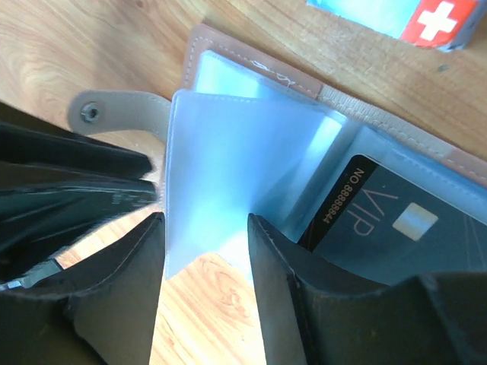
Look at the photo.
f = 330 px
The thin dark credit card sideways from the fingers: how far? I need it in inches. Right: 2.6 inches.
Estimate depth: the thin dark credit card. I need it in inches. 4.2 inches.
